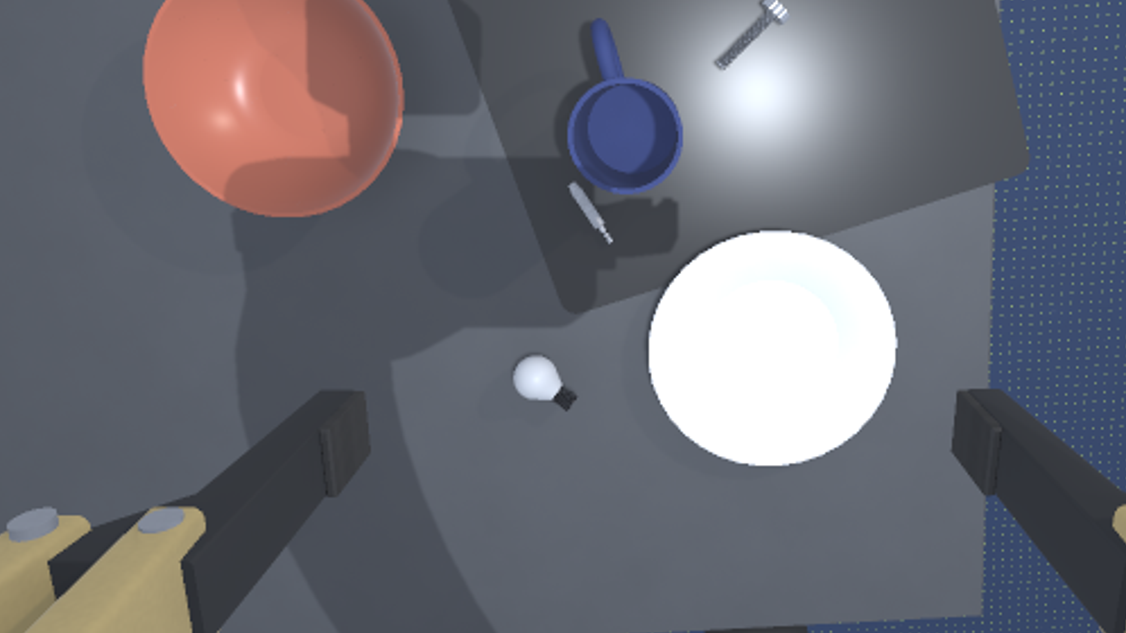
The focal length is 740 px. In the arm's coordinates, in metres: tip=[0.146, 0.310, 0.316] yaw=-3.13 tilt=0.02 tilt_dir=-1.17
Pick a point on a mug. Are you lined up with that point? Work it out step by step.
Mug: at (622, 127)
Where the gripper would land: (667, 173)
Offset right in the picture ≈ -0.030 m
Offset up in the picture ≈ 0.030 m
Picture right, in the arm's axes = (cos(yaw), sin(yaw)) = (cos(-3.13), sin(-3.13)) = (-1.000, -0.012)
Picture up, in the arm's axes = (-sin(yaw), cos(yaw)) = (0.012, -1.000)
Move = offset right · picture right + offset up · picture up = -0.030 · (-1.000, -0.012) + 0.030 · (0.012, -1.000) = (0.030, -0.030) m
New position = tip + move = (0.146, 0.310) + (0.030, -0.030) = (0.176, 0.280) m
Length of the move = √(0.030² + (-0.030)²) = 0.042 m
Lined up (within 0.02 m)? 0.042 ≥ 0.02, so no
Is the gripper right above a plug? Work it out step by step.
Plug: at (589, 209)
Where the gripper would land: (667, 173)
Offset right in the picture ≈ -0.053 m
Offset up in the picture ≈ -0.023 m
Picture right, in the arm's axes = (cos(yaw), sin(yaw)) = (cos(-3.13), sin(-3.13)) = (-1.000, -0.012)
Picture up, in the arm's axes = (-sin(yaw), cos(yaw)) = (0.012, -1.000)
Move = offset right · picture right + offset up · picture up = -0.053 · (-1.000, -0.012) + (-0.023) · (0.012, -1.000) = (0.053, 0.024) m
New position = tip + move = (0.146, 0.310) + (0.053, 0.024) = (0.199, 0.334) m
Length of the move = √(0.053² + 0.024²) = 0.058 m
Lined up (within 0.02 m)? 0.058 ≥ 0.02, so no
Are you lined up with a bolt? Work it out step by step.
Bolt: at (756, 30)
Where the gripper would land: (667, 173)
Offset right in the picture ≈ 0.057 m
Offset up in the picture ≈ 0.092 m
Picture right, in the arm's axes = (cos(yaw), sin(yaw)) = (cos(-3.13), sin(-3.13)) = (-1.000, -0.012)
Picture up, in the arm's axes = (-sin(yaw), cos(yaw)) = (0.012, -1.000)
Move = offset right · picture right + offset up · picture up = 0.057 · (-1.000, -0.012) + 0.092 · (0.012, -1.000) = (-0.056, -0.093) m
New position = tip + move = (0.146, 0.310) + (-0.056, -0.093) = (0.090, 0.217) m
Length of the move = √((-0.056)² + (-0.093)²) = 0.109 m
Lined up (within 0.02 m)? 0.109 ≥ 0.02, so no
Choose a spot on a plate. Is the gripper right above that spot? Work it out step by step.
Plate: at (772, 349)
Where the gripper would land: (667, 173)
Offset right in the picture ≈ 0.074 m
Offset up in the picture ≈ -0.126 m
Picture right, in the arm's axes = (cos(yaw), sin(yaw)) = (cos(-3.13), sin(-3.13)) = (-1.000, -0.012)
Picture up, in the arm's axes = (-sin(yaw), cos(yaw)) = (0.012, -1.000)
Move = offset right · picture right + offset up · picture up = 0.074 · (-1.000, -0.012) + (-0.126) · (0.012, -1.000) = (-0.076, 0.125) m
New position = tip + move = (0.146, 0.310) + (-0.076, 0.125) = (0.070, 0.435) m
Length of the move = √((-0.076)² + 0.125²) = 0.146 m
Lined up (within 0.02 m)? 0.146 ≥ 0.02, so no
